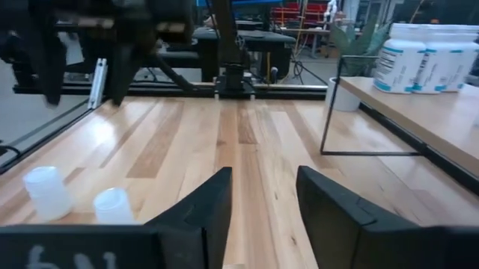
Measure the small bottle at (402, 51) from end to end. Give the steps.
Real size: about 8.5 cm
Edges: (389, 92), (411, 24)
Apparent size = sqrt((411 - 389)^2 + (92 - 24)^2) = 71 px
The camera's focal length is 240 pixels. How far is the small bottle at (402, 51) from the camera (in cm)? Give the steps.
Distance = focal length * real size / apparent size = 240 * 8.5 / 71 = 28.7 cm
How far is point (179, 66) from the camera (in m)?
1.268
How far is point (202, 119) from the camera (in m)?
0.597
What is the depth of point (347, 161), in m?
0.443
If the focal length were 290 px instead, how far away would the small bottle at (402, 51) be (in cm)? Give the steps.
Distance = focal length * real size / apparent size = 290 * 8.5 / 71 = 34.7 cm
